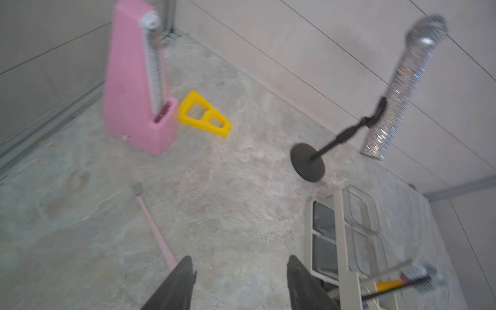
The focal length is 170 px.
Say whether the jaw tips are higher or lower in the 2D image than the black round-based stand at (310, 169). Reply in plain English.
In the 2D image, the jaw tips appear lower than the black round-based stand at (310, 169).

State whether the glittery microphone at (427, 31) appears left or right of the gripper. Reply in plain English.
Relative to the end effector, the glittery microphone at (427, 31) falls on the right.

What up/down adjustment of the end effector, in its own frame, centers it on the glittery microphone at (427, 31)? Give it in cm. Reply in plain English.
For the arm to point straight at the glittery microphone at (427, 31), its up/down shift in the tool frame is 13.8 centimeters up.

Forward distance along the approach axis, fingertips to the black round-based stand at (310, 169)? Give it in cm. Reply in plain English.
The gripper's remaining advance to be level with the black round-based stand at (310, 169) is 34.1 centimeters.

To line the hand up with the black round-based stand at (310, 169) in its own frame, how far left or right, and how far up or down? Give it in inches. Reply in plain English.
In the gripper's frame, pointing the fingers straight at the black round-based stand at (310, 169) calls for a shift of 7.4 inches to the right and 5.3 inches down.

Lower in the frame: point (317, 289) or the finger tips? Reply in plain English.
In the frame, point (317, 289) appears lower than the finger tips.

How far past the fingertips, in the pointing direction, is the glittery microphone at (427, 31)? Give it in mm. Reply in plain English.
For the fingertips to be even with the glittery microphone at (427, 31), the arm must advance 269 millimeters.

